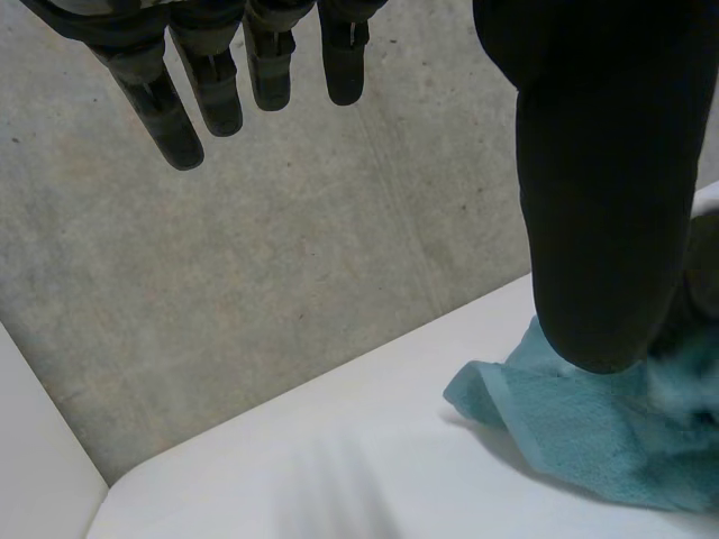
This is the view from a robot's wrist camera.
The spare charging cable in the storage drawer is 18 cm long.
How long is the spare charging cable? The spare charging cable is 18 cm long.
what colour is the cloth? The cloth is teal.
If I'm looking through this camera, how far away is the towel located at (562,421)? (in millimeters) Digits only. 350
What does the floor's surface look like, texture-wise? Mottled, with small dark specks
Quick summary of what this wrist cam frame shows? Black robot fingers hang over a white surface with a teal cloth on it, with a grey concrete floor beyond.
